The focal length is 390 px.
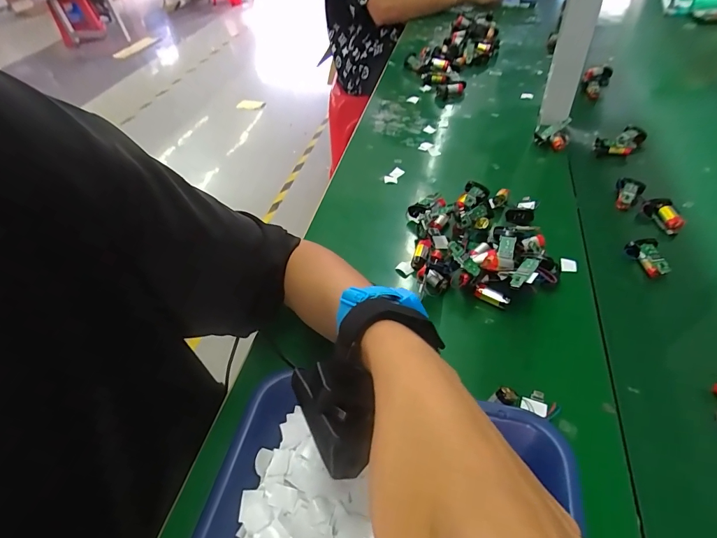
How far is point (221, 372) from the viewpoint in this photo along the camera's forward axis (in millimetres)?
396

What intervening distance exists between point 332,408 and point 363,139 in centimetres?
55.1

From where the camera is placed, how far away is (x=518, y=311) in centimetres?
44.8

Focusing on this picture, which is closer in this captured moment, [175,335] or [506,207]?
[175,335]

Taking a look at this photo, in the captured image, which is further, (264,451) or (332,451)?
(264,451)

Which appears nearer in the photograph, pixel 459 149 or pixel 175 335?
pixel 175 335

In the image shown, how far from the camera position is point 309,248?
1.144 feet

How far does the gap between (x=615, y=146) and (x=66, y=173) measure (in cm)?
68.8

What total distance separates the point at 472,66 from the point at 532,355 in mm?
657

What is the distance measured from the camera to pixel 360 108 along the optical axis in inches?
53.51

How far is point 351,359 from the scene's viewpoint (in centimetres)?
21.6

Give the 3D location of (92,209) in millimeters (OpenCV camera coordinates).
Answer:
(-148, -33, 219)

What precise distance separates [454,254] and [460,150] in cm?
27.9

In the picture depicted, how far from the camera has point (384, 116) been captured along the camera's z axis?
0.703 metres

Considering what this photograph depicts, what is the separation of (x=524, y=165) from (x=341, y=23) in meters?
0.926

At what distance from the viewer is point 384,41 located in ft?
3.942

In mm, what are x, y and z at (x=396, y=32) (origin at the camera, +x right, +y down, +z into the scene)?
(122, -756, 1251)

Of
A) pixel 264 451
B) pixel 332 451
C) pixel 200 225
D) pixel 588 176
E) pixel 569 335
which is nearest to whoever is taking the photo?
pixel 332 451

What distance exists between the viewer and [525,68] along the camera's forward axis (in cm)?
81.4

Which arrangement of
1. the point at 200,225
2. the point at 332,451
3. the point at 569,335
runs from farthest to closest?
the point at 569,335 > the point at 200,225 > the point at 332,451

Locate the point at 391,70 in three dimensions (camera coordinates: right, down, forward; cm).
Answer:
(7.3, -43.6, 86.1)

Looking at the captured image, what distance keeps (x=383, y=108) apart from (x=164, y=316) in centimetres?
57.0

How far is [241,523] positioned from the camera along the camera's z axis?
0.280 m
